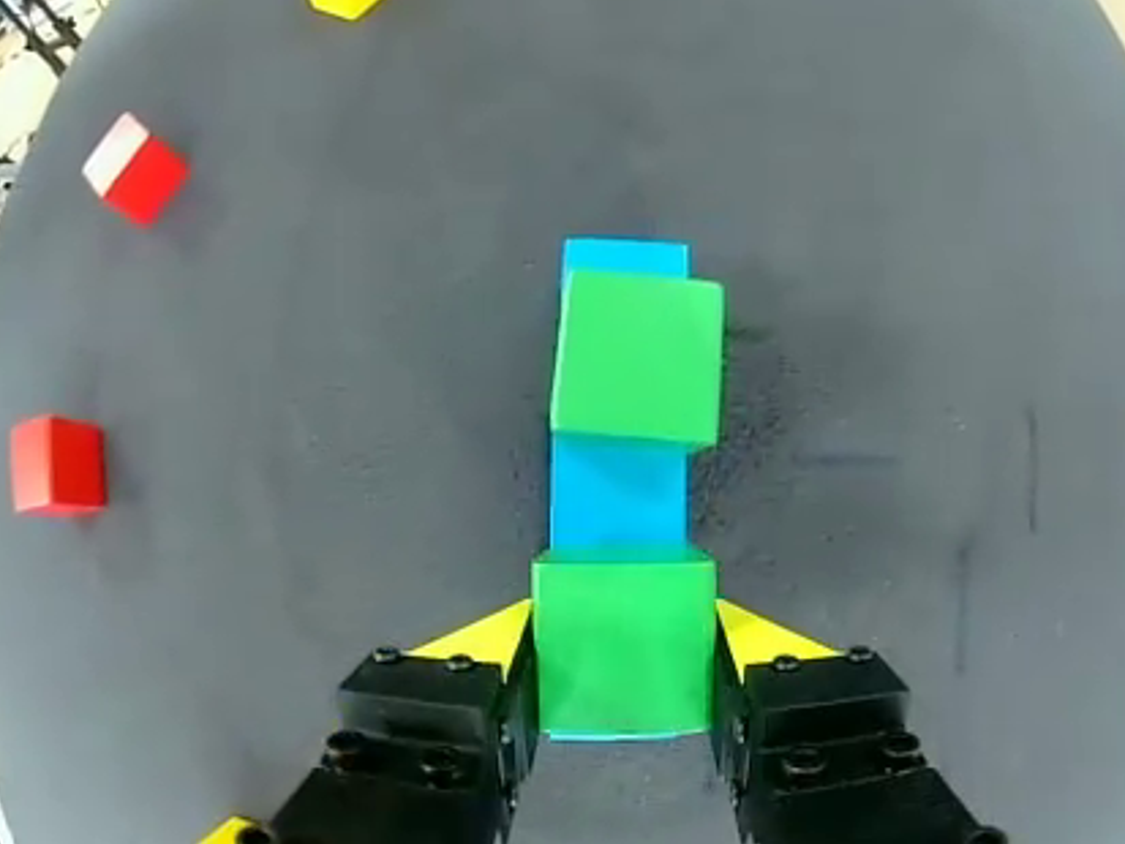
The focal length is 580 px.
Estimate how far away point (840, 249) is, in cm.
17.3
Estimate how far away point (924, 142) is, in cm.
18.5
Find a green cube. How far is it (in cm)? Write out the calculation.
Location: (641, 336)
Endpoints: (557, 352), (720, 366)
Size in pixels = √((720 - 557)² + (366 - 352)²) = 164 px
Physical size ≈ 2.9 cm
Depth = focal length · physical size / size in pixels = 580 · 2.9 / 164 = 10.3 cm
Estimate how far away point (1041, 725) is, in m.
0.149
